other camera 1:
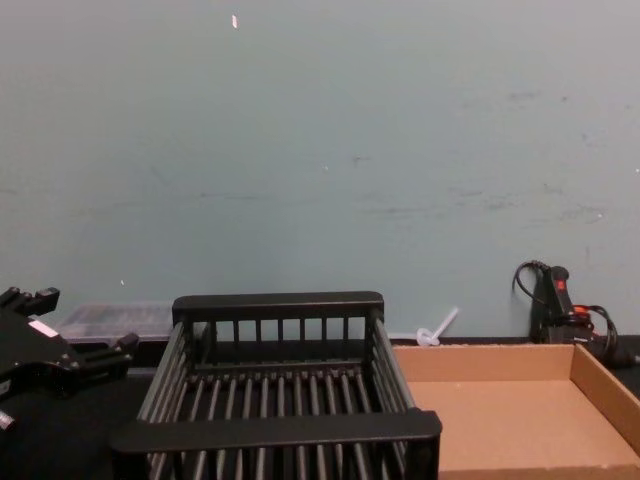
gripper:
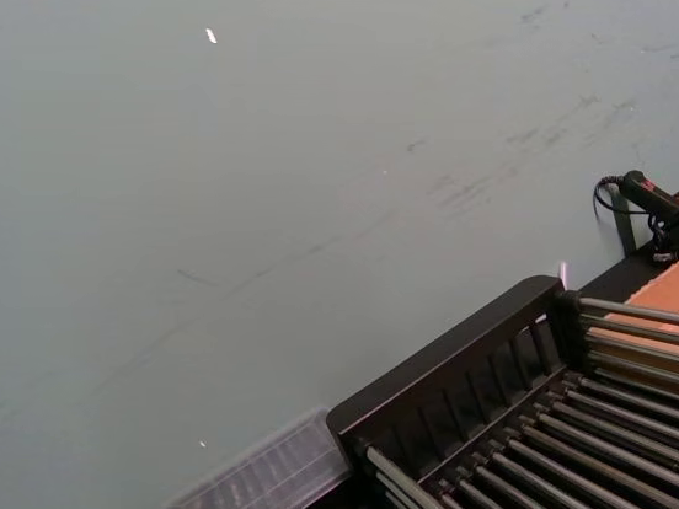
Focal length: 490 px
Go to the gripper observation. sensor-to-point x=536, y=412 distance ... 38.9cm
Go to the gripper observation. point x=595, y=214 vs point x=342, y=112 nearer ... point x=342, y=112
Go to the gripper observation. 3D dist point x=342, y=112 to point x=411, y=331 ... 21.4cm
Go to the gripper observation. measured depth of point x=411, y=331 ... 47.1cm
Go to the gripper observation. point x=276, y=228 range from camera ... 40.3cm
